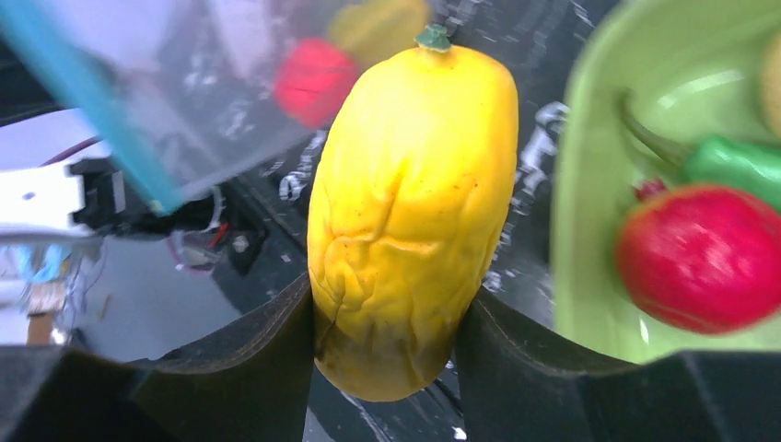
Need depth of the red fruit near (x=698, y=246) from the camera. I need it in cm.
17.9 centimeters
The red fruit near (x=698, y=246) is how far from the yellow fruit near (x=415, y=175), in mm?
167 millimeters
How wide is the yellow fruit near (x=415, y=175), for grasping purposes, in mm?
47 millimeters
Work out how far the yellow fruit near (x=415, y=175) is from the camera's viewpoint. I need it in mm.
81 millimeters
